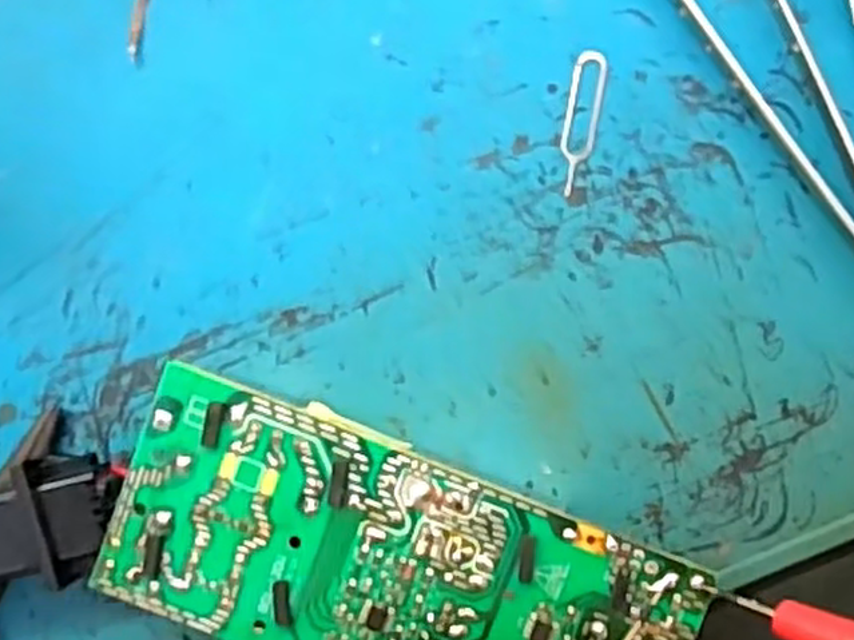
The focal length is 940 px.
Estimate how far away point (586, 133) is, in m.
0.218
